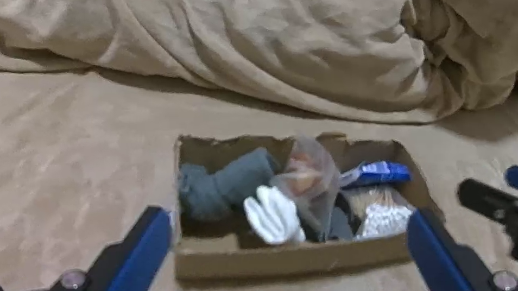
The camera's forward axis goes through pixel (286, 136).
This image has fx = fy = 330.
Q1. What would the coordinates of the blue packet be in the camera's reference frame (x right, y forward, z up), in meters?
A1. 0.094, 0.335, -0.051

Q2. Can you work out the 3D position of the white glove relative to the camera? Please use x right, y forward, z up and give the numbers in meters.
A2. -0.008, 0.252, -0.075

